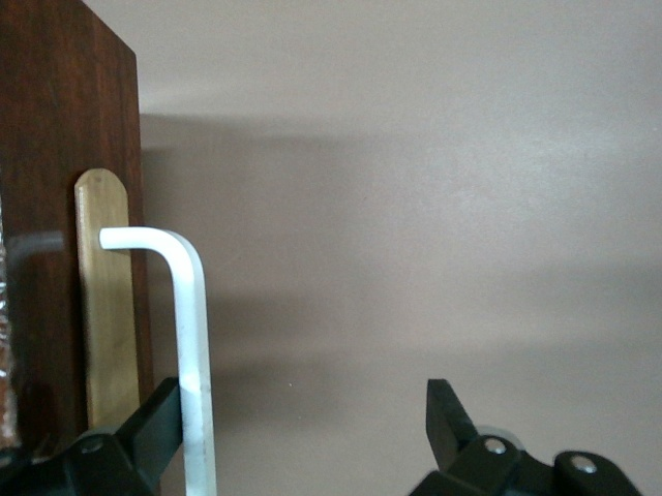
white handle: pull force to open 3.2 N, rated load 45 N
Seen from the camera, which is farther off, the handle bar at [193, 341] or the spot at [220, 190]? The farther one is the spot at [220, 190].
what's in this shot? A white bent handle on a pale backing plate fixed to a dark brown panel, with black gripper fingers at the bottom and a plain grey surface behind.
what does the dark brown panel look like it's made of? Wood, or a wood-look finish.
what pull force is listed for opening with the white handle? The listed pull force is 3.2 N.
